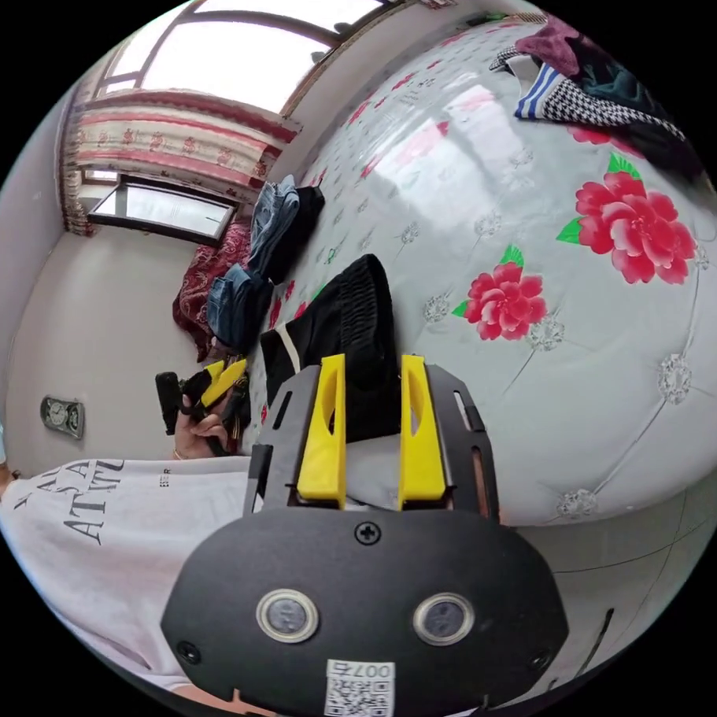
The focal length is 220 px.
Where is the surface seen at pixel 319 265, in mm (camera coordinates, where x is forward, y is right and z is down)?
(575, -106, -256)

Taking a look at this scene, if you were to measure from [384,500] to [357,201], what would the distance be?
622 mm

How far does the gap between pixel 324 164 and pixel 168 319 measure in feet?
6.130

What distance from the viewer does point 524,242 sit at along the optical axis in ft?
0.544

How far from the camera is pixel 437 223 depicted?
10.31 inches

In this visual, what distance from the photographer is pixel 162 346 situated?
5.044 ft

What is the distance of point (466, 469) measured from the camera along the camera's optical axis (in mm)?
62

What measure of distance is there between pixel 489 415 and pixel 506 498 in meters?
0.076

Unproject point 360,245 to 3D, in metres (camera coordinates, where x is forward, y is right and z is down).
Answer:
(0.415, 0.003, -0.229)

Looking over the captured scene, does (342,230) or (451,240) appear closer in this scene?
(451,240)

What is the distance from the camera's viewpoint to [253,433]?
851mm

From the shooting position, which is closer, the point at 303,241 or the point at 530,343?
the point at 530,343

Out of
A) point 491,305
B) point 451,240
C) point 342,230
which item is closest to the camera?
point 491,305

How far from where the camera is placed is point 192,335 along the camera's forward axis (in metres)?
1.679

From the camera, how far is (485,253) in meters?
0.202

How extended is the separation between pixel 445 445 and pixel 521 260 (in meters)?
0.205

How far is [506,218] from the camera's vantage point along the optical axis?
0.182m

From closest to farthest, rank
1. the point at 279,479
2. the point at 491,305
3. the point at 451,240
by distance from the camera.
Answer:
the point at 279,479, the point at 491,305, the point at 451,240

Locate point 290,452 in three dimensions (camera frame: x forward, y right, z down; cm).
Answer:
(7.0, -2.4, 3.2)

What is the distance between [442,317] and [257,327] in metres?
1.093

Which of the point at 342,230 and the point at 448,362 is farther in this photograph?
the point at 342,230

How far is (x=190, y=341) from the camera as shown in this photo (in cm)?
171.3

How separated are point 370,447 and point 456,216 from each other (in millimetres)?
329
